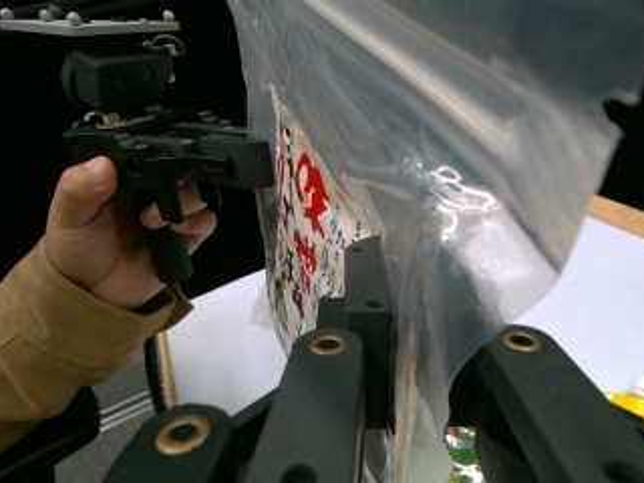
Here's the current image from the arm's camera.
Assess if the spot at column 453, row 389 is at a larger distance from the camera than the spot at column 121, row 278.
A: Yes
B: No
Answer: B
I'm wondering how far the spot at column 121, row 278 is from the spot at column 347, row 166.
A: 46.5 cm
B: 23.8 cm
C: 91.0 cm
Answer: B
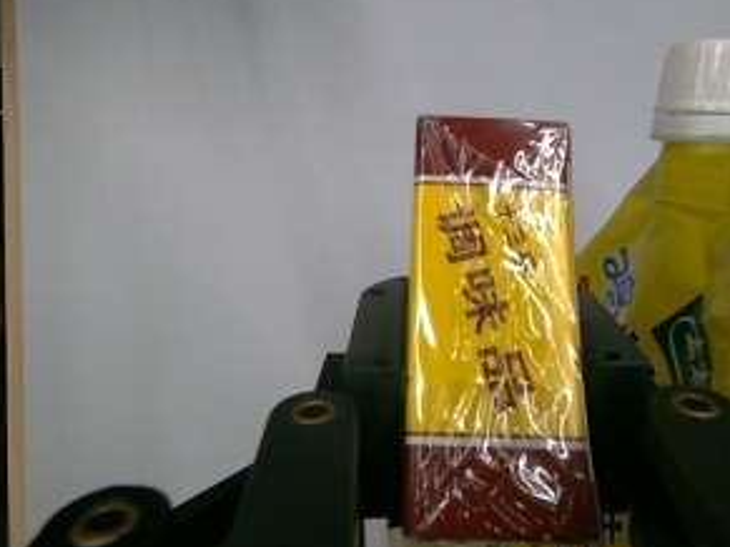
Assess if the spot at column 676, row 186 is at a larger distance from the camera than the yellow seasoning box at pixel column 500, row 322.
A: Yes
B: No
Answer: A
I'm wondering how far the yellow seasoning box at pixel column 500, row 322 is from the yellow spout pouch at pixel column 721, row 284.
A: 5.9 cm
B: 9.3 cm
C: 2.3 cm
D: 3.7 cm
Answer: A
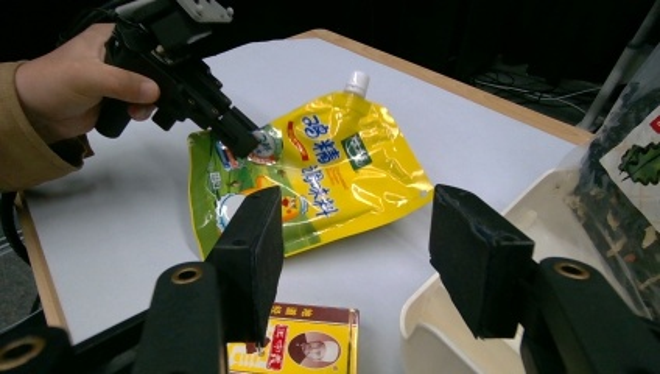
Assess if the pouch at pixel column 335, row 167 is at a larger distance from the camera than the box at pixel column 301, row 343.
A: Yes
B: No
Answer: A
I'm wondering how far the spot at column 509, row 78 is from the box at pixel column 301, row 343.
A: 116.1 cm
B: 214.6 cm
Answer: B
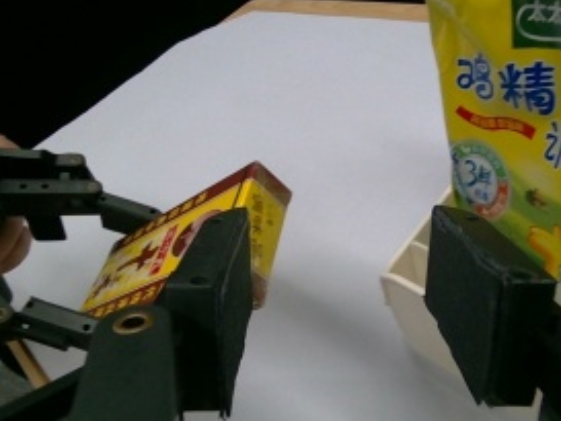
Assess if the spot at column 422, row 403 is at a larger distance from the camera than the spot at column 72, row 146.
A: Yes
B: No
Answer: B
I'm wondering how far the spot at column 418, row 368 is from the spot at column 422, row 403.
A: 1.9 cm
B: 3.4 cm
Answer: A
